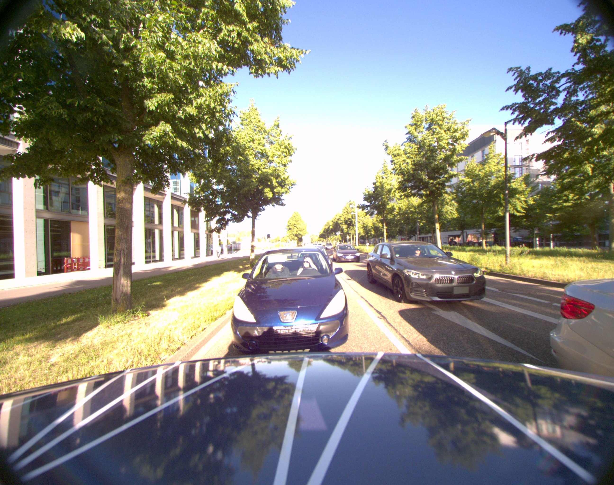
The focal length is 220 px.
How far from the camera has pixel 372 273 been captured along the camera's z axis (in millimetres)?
7481

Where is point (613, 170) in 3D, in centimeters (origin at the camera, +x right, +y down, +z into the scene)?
(1883, -457, 1331)

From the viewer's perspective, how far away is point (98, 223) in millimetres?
14845

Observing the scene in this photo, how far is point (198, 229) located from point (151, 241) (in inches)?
378

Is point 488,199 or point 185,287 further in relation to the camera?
point 488,199

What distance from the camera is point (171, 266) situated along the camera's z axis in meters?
17.7

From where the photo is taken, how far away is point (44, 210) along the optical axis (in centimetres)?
1471

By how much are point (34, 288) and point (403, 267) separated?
1443 cm

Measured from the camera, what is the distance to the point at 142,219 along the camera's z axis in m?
18.8

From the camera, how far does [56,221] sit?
1404 cm

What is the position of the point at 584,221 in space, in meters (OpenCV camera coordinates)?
(28.77, -2.45, 22.43)

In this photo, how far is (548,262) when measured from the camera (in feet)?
40.6

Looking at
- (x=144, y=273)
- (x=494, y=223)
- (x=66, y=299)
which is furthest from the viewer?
(x=494, y=223)

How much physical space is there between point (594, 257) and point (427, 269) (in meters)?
17.1

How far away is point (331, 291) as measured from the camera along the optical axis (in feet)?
10.9

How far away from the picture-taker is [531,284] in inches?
281

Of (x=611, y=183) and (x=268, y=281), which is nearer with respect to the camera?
(x=268, y=281)

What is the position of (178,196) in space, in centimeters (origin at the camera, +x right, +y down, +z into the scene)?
(-1462, -540, 2428)

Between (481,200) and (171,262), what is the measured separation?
33348mm

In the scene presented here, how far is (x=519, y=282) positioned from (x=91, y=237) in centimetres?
2333

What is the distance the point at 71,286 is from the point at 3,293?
176 cm

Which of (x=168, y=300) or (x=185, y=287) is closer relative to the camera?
(x=168, y=300)

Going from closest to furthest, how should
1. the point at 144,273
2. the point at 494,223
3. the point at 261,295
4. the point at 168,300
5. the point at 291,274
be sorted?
1. the point at 261,295
2. the point at 291,274
3. the point at 168,300
4. the point at 144,273
5. the point at 494,223
